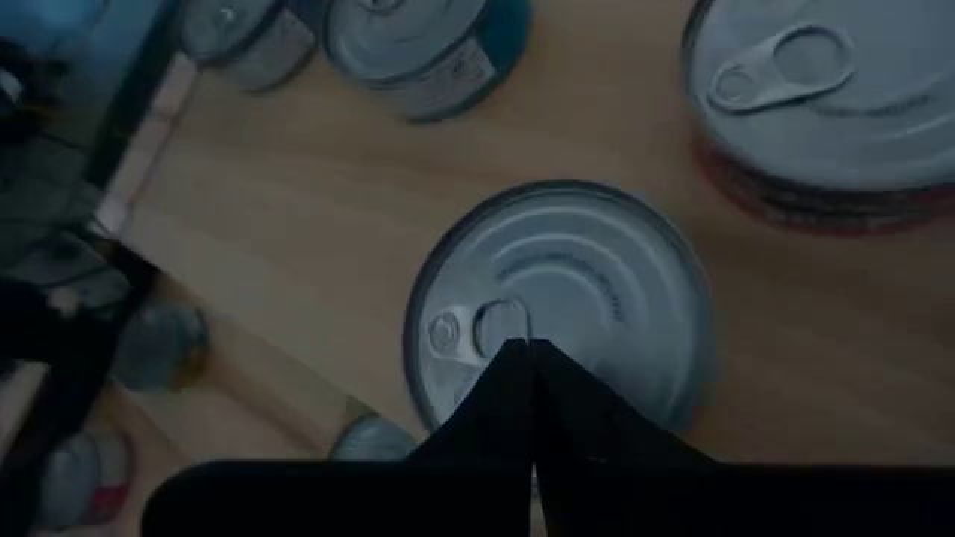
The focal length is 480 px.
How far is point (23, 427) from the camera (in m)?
0.53
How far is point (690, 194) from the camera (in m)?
0.16
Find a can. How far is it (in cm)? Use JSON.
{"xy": [429, 51], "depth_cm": 17.9}
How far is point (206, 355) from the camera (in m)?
0.45
